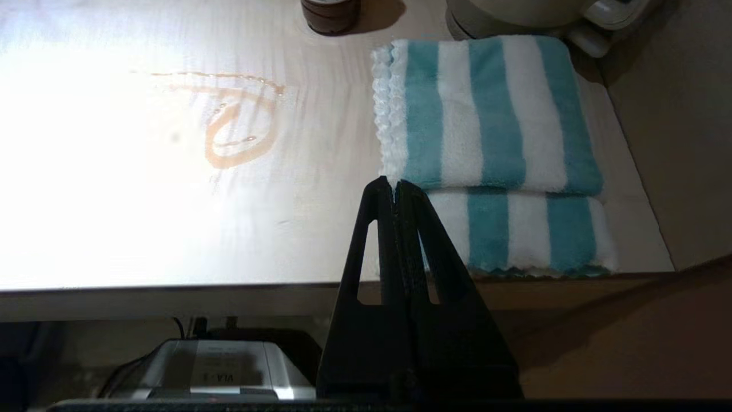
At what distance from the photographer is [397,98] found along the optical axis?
313 mm

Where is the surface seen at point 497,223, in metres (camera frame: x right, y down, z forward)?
(0.098, 0.011, 0.275)

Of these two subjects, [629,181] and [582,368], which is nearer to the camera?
[629,181]

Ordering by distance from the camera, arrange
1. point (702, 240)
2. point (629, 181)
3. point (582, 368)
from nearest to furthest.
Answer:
1. point (702, 240)
2. point (629, 181)
3. point (582, 368)

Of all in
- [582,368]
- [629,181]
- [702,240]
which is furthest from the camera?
[582,368]

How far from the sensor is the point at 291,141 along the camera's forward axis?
1.143ft

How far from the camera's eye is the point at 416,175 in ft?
0.901

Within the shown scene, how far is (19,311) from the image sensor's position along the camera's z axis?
1.083 feet

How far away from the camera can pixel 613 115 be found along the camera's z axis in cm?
35.2

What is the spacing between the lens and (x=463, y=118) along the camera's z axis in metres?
0.292

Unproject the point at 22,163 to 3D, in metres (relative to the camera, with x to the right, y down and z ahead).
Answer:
(-0.321, -0.042, 0.343)

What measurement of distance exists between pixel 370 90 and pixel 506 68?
13.2cm

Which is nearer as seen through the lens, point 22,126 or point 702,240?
point 702,240

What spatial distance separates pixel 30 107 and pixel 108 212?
165mm

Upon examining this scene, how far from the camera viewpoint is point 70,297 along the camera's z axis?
0.996ft

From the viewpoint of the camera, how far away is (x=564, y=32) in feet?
1.111

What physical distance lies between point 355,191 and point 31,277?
0.271 meters

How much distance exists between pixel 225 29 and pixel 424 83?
24.6 cm

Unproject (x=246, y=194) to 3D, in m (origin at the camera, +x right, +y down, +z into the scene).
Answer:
(-0.106, -0.013, 0.326)

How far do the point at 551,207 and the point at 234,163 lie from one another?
10.68 inches

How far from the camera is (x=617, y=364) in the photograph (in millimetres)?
398

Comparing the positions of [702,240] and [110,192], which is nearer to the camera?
[702,240]

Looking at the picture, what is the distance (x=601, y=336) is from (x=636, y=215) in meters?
0.187
